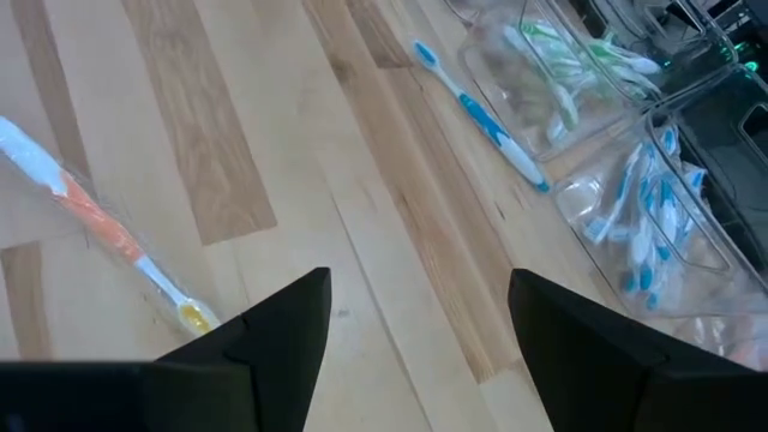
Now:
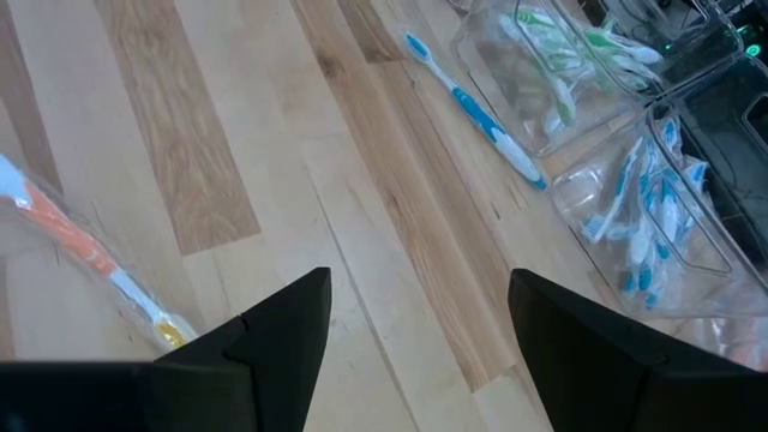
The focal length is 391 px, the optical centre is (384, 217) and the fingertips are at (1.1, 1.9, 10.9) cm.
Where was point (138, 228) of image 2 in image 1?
[163, 218]
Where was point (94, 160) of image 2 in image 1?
[122, 152]
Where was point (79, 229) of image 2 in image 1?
[109, 217]
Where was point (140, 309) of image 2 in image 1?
[164, 294]
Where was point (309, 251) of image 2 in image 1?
[323, 244]
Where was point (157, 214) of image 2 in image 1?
[180, 204]
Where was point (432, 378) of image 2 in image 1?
[440, 369]
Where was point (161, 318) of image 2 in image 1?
[185, 302]
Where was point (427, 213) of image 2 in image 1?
[435, 211]
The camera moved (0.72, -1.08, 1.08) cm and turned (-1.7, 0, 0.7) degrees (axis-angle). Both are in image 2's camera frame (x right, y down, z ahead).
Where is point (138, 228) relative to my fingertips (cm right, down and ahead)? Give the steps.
Same point in image 1: (163, 218)
Lens distortion: small
Without the rotation = (163, 218) rotated by (1.7, 0, -0.7) degrees = (163, 209)
Disparity in x = 163 - 138 = 25 px
Pixels from centre = 163 - 384 = -221 px
Depth = (focal length · move right - pixels from centre · move ahead) / disparity = (391 · 0.72 - (-221) · 1.08) / 25 = (281.52 - (-238.68)) / 25 = 520.2 / 25 = 20.8 cm
Right of the camera = (x - centre x) · depth / focal length = (138 - 384) · 20.8 / 391 = -13.1 cm
Down from the camera = (y - centre y) · depth / focal length = (228 - 217) · 20.8 / 391 = 0.6 cm
From the fingertips = (right, down, depth) - fingertips = (-13.1, 0.6, 20.8) - (1.1, 1.9, 10.9) = (-14.2, -1.3, 9.9) cm
Would closing now pinch that exact spot? no
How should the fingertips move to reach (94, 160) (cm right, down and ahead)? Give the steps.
Same point in image 1: (122, 152)
Lens distortion: small
Without the rotation = (122, 152) rotated by (1.7, 0, -0.7) degrees = (120, 143)
Disparity in x = 120 - 94 = 26 px
Pixels from centre = 120 - 384 = -264 px
Depth = (focal length · move right - pixels from centre · move ahead) / disparity = (391 · 0.72 - (-264) · 1.08) / 26 = (281.52 - (-285.12)) / 26 = 566.64 / 26 = 21.8 cm
Right of the camera ≈ -16.4 cm
Down from the camera ≈ -3.3 cm
From the fingertips = (right, down, depth) - fingertips = (-16.4, -3.3, 21.8) - (1.1, 1.9, 10.9) = (-17.5, -5.2, 10.9) cm
Would closing now pinch that exact spot? no
